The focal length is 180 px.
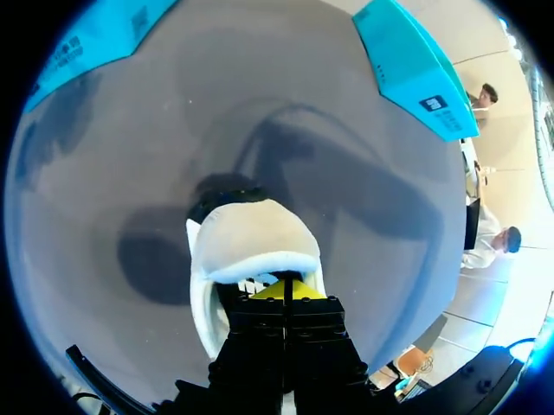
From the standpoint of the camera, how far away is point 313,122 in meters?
0.199

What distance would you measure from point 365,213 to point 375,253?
6.5 cm

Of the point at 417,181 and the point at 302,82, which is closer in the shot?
the point at 302,82

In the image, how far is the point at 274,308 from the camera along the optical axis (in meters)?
0.078

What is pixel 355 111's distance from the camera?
226 mm

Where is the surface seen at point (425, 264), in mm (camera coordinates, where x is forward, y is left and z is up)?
(328, -320, -121)

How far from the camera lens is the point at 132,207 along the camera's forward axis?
126 mm

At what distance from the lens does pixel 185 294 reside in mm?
148

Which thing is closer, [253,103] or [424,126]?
[253,103]

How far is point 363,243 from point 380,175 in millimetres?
104

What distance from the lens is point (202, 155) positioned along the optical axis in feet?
0.502

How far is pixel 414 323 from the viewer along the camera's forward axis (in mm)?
345

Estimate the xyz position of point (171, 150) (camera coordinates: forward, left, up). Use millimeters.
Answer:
(141, 112, 59)

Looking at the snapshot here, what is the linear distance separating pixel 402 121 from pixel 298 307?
1.237 feet

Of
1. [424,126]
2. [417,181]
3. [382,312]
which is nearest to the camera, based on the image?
[382,312]

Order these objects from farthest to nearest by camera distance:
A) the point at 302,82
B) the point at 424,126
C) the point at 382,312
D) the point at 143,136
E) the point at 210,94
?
the point at 424,126
the point at 382,312
the point at 302,82
the point at 210,94
the point at 143,136

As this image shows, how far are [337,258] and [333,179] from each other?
0.097 m

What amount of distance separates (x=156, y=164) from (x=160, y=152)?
0.012m

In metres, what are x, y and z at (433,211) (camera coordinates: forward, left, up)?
(0.332, -0.340, 0.003)

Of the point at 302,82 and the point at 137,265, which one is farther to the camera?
the point at 302,82

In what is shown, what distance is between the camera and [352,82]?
226mm

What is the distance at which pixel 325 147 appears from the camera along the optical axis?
0.205 metres

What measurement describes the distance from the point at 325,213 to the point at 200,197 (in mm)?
136
